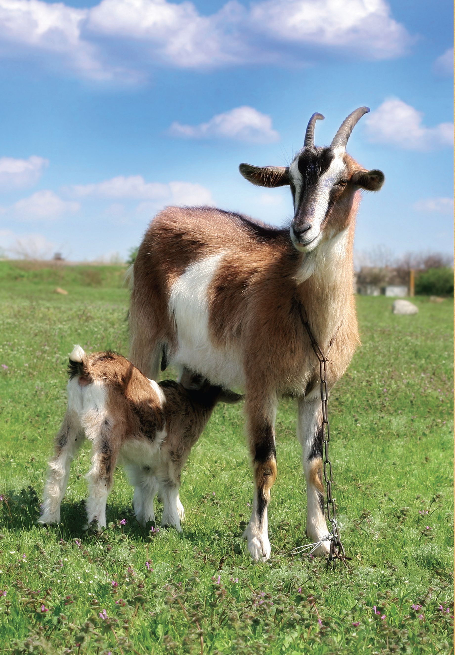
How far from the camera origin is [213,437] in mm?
7961

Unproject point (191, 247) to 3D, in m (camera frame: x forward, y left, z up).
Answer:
(5.93, 0.33, 0.74)

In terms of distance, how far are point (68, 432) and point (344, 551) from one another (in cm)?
227

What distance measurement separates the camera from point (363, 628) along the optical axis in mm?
3328

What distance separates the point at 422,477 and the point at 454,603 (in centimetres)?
429

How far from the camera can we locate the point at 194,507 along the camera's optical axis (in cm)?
562

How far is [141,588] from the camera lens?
3.52 m

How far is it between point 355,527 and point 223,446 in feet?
8.98

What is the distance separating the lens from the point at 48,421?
7859 millimetres

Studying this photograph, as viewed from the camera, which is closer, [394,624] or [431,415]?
[394,624]

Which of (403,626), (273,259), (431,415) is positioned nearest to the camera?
(403,626)

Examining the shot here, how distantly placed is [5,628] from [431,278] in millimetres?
44465

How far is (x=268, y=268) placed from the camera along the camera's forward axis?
17.0 feet

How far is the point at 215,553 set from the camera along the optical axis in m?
4.60

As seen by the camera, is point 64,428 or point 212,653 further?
point 64,428

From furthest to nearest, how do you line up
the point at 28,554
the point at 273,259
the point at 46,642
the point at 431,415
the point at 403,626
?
the point at 431,415
the point at 273,259
the point at 28,554
the point at 403,626
the point at 46,642

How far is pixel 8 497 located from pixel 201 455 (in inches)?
94.5

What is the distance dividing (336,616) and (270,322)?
216 cm

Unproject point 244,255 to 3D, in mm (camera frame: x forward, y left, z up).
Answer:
(5602, -152, 638)

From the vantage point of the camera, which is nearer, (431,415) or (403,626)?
(403,626)

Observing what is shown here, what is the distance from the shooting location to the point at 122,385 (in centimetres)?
482

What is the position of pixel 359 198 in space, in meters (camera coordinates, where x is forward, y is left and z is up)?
(4.68, -0.97, 0.95)

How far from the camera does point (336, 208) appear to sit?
14.3ft
